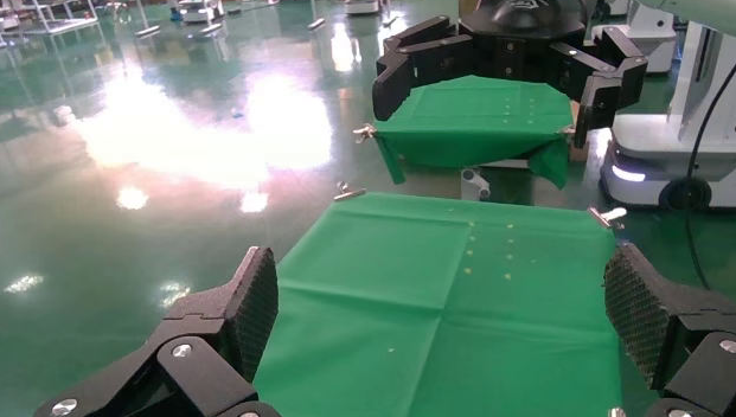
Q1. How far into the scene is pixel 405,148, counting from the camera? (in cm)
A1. 159.1 centimetres

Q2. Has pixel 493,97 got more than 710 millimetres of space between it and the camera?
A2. yes

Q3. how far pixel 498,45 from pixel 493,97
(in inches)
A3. 56.8 inches

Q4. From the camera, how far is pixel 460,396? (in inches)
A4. 26.6 inches

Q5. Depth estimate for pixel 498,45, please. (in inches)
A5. 13.5 inches

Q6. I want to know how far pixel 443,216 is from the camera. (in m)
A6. 1.079 metres

